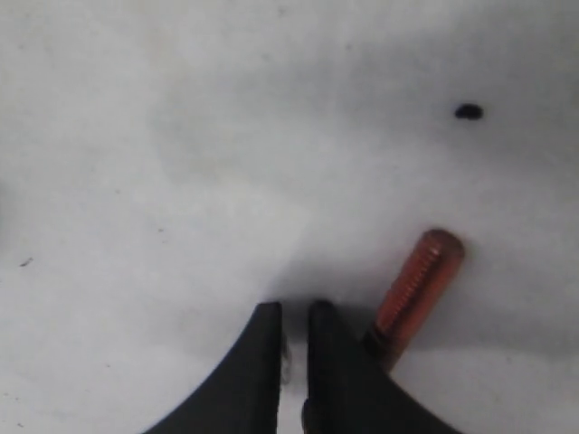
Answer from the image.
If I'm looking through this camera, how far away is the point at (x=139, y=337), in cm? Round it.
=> ~13 cm.
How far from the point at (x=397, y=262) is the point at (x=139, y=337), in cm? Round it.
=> ~8 cm.
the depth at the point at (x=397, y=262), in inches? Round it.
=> ~4 in.
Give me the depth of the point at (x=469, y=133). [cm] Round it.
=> ~8 cm.
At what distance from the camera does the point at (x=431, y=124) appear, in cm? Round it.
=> ~9 cm.
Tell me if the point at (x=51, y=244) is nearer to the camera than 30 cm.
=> Yep.
